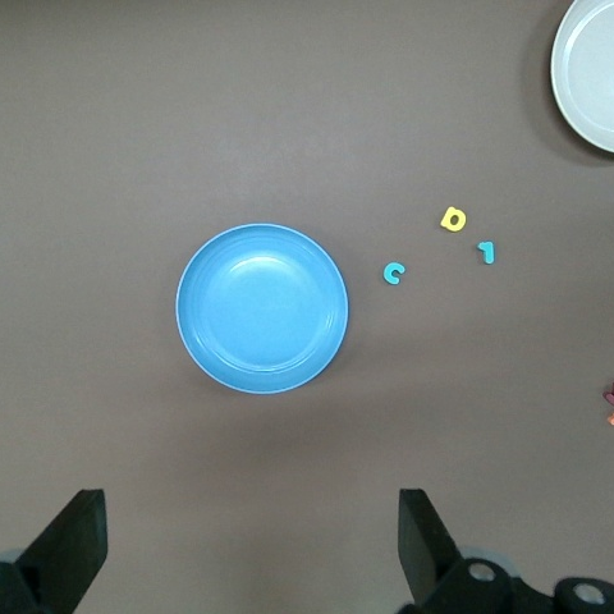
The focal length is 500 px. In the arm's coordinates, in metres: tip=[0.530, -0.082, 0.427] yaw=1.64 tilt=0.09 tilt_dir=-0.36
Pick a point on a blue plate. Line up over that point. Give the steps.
Blue plate: at (262, 310)
Spot straight below the gripper: (290, 304)
Error right in the image ≈ -0.032 m
Error up in the image ≈ -0.006 m
Image right, in the arm's axes = (cos(yaw), sin(yaw)) = (cos(1.64), sin(1.64)) = (-0.069, 0.998)
Image up, in the arm's axes = (-sin(yaw), cos(yaw)) = (-0.998, -0.069)
Move = error right * image right + error up * image up = -0.032 * (-0.069, 0.998) + (-0.006) * (-0.998, -0.069) = (0.008, -0.032) m
Target = tip + move = (0.530, -0.082) + (0.008, -0.032) = (0.538, -0.114) m
Distance to move = sqrt(0.008^2 + (-0.032)^2) = 0.033 m
Already lined up (within 0.02 m)? 0.033 >= 0.02, so no
